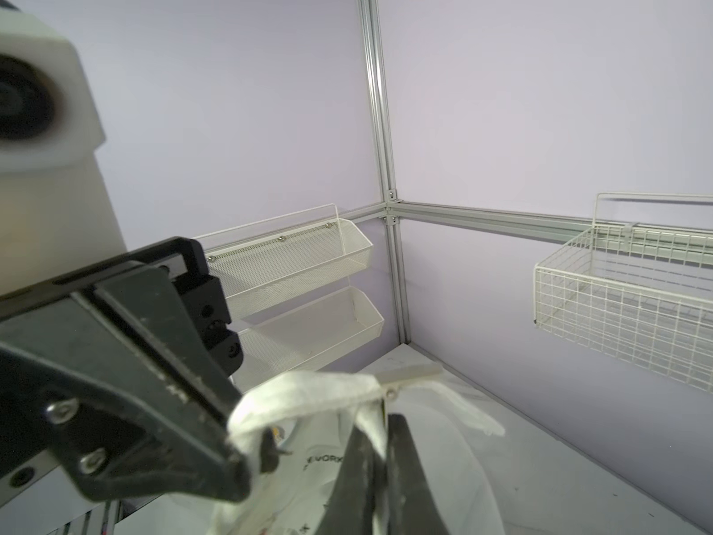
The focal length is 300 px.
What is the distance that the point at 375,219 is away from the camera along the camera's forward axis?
2.652 ft

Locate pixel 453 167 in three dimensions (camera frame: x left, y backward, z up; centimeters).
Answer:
(-20.1, -59.9, 19.1)

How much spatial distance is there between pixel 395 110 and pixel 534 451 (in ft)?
2.374

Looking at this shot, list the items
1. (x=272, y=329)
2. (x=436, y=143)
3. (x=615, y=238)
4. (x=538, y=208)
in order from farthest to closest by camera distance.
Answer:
(x=272, y=329) > (x=436, y=143) > (x=538, y=208) > (x=615, y=238)

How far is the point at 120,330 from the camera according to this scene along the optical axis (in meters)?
0.096

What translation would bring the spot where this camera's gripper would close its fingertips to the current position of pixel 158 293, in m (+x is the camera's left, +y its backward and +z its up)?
(0.076, -0.014, 0.040)

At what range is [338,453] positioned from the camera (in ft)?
0.533

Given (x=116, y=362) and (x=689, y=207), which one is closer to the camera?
(x=116, y=362)

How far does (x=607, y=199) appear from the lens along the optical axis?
38.6 cm

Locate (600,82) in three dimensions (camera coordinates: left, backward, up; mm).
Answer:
(-312, -356, 221)

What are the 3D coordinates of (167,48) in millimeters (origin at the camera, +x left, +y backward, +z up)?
(315, -519, 343)

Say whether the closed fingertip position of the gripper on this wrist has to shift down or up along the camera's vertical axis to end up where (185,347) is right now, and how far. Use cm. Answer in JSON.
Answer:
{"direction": "up", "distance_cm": 2.6}

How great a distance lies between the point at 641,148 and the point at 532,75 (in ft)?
0.581

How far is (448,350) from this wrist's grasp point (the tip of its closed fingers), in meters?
0.749

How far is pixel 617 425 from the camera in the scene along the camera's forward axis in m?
0.469

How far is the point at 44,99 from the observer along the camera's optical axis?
87mm

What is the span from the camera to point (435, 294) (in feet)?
2.519

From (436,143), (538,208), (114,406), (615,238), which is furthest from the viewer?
(436,143)

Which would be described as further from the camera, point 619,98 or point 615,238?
point 615,238

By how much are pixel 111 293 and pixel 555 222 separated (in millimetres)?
519

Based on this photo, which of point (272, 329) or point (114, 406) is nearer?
point (114, 406)

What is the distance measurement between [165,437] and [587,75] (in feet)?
1.737

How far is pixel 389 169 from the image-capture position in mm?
768

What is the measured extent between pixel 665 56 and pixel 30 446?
22.07 inches

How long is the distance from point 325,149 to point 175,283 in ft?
1.977

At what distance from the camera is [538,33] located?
0.400m

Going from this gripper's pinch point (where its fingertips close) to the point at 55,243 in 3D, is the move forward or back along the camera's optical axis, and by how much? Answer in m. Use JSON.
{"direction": "forward", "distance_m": 0.018}
